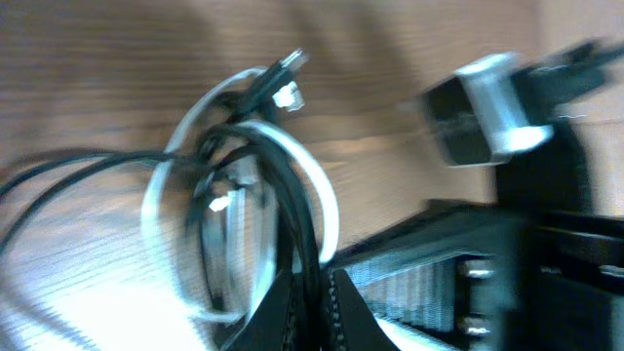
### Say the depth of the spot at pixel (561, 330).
I'd say 10.7 cm.

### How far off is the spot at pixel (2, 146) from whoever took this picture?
It's roughly 16.8 cm from the lens.

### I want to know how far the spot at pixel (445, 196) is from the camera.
Roughly 42.8 cm.

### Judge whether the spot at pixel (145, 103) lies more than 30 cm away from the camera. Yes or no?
No

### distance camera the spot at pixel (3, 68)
Maybe 16.8 cm.

